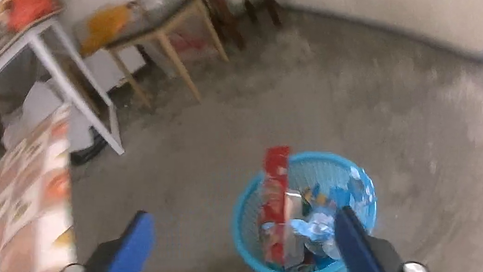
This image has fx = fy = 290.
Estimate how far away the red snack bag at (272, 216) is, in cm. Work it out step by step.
Physical span ≈ 18.4 cm
Edge pixels: (270, 262), (276, 147)
Apparent span = √((276 - 270)² + (262 - 147)²) = 115 px
Distance from the camera = focal length · physical span / apparent span = 290 · 18.4 / 115 = 46.4 cm
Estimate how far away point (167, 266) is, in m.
0.709
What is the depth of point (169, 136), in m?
1.158
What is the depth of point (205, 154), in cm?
98.2
